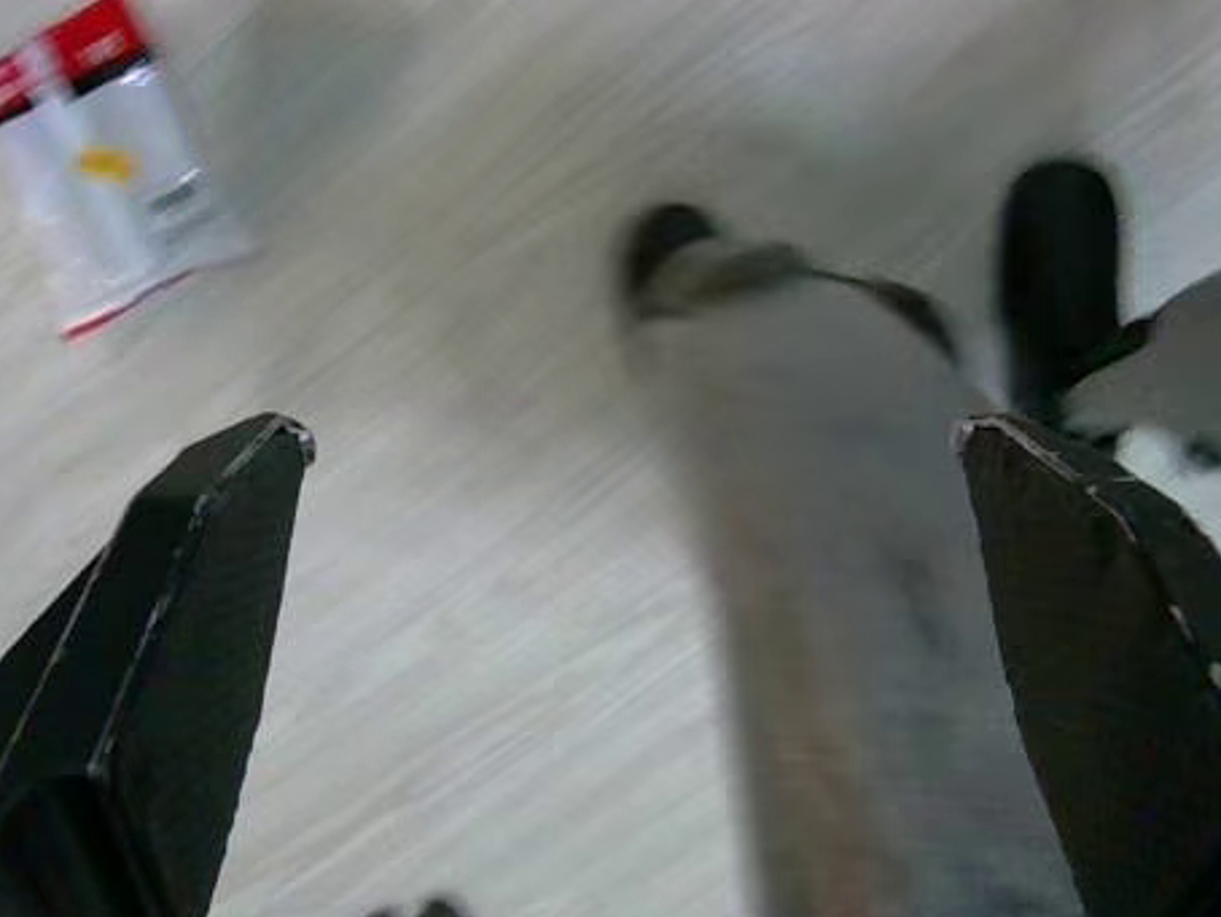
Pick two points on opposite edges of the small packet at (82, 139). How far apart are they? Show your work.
Real size ≈ 15.5 cm
Endpoints: (31, 39), (156, 286)
Size in pixels = √((156 − 31)² + (286 − 39)²) = 277 px
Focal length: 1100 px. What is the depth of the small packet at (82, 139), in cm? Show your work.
Distance = focal length × real size / size in pixels = 1100 × 15.5 / 277 = 61.6 cm
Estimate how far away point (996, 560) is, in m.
0.107
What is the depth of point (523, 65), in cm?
61.6
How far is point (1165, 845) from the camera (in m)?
0.075
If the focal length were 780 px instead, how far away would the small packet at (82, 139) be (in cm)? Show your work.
Distance = focal length × real size / size in pixels = 780 × 15.5 / 277 = 43.6 cm
